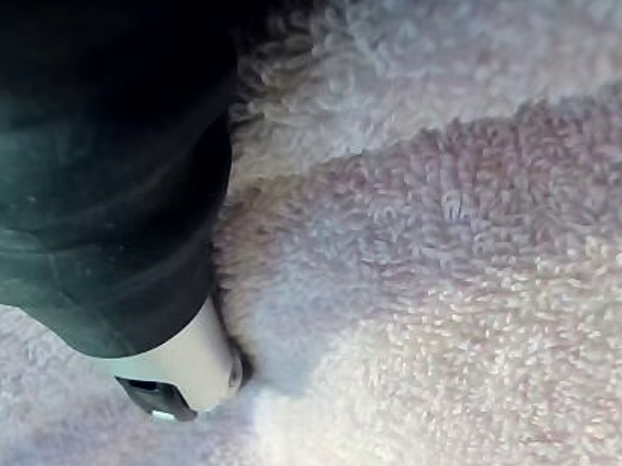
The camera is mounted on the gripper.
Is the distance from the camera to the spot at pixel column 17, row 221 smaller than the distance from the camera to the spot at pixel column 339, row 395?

yes

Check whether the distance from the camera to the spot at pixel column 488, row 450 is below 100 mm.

yes

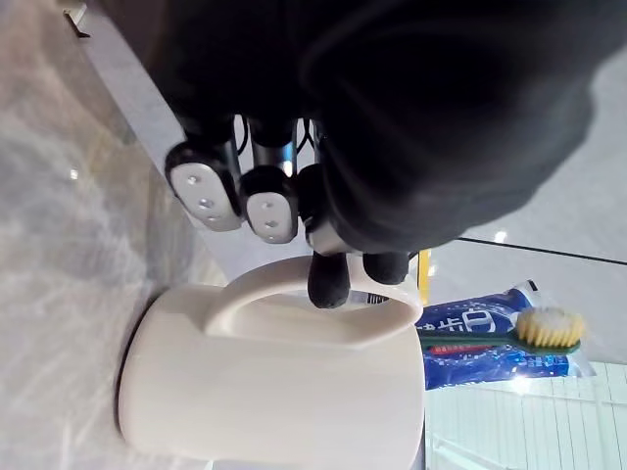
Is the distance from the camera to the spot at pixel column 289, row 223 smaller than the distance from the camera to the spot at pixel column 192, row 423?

yes

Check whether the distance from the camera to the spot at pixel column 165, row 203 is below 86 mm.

no

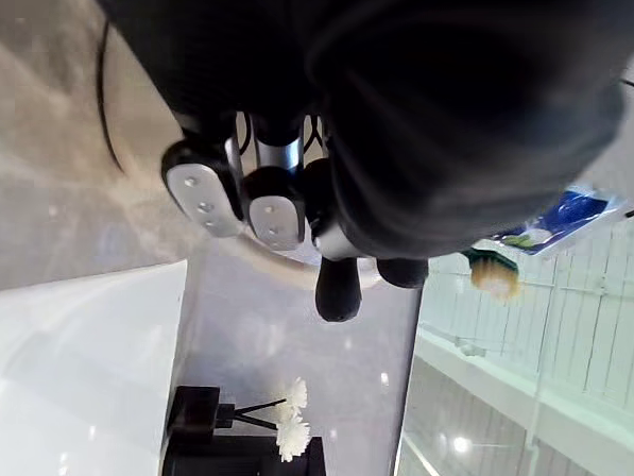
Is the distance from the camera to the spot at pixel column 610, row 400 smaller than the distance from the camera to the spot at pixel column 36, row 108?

no

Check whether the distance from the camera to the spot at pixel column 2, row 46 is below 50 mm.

no

